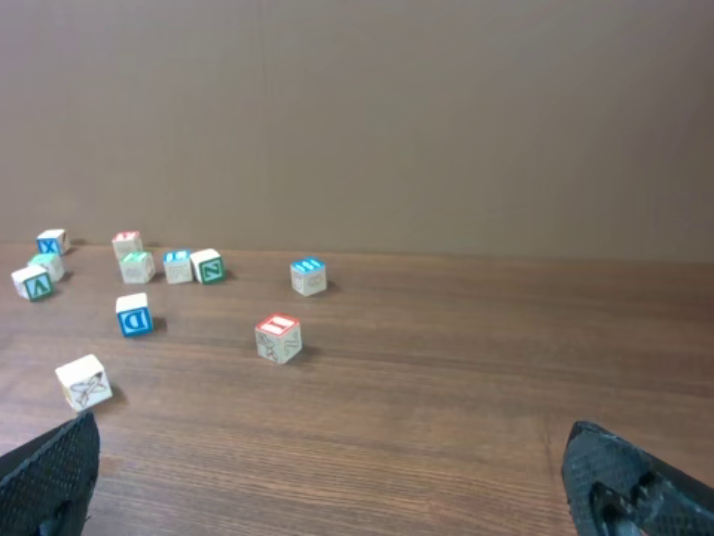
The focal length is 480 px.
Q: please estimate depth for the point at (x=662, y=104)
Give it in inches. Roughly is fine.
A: 20 in.
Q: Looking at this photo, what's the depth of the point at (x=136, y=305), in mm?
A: Its depth is about 463 mm.
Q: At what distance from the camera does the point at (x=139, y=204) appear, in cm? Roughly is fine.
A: Close to 66 cm.
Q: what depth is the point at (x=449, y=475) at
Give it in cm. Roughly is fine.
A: Roughly 31 cm from the viewpoint.
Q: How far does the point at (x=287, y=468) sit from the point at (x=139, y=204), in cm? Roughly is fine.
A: The distance is about 49 cm.
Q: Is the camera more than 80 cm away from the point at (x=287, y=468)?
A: Nope
